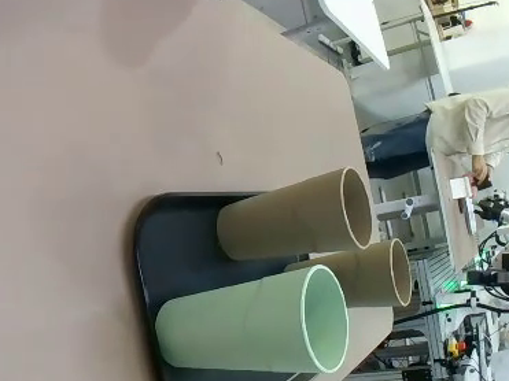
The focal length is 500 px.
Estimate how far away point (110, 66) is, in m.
0.428
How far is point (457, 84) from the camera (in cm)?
405.4
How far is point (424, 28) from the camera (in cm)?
361.7
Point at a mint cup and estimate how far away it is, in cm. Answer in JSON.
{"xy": [281, 324], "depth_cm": 36.3}
